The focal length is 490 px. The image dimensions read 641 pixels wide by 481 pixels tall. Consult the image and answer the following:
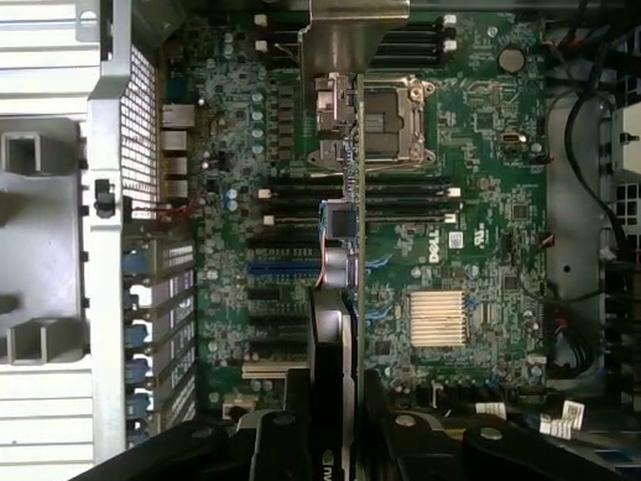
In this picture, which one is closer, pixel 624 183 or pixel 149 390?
pixel 149 390

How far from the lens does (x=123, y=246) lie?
0.792ft

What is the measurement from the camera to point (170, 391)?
315mm

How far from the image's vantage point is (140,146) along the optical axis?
1.033ft

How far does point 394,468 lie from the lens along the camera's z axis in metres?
0.099

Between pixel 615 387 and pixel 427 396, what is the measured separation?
5.19 inches

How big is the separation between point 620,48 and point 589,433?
0.301 metres

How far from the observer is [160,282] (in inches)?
11.37

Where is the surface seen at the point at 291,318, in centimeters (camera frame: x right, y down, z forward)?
(-2.4, 6.2, 39.2)

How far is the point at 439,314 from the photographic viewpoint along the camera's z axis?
397mm

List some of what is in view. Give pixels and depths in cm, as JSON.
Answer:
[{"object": "gpu", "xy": [344, 292], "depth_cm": 15.7}]

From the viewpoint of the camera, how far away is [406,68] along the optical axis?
1.287 ft

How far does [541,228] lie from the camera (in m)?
0.404

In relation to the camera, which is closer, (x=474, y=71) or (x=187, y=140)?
(x=187, y=140)

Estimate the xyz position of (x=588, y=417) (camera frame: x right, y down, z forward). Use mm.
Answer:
(192, 127, 358)

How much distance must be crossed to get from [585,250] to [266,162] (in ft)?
0.910

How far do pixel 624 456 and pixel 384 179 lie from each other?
0.254 meters

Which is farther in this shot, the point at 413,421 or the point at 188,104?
the point at 188,104
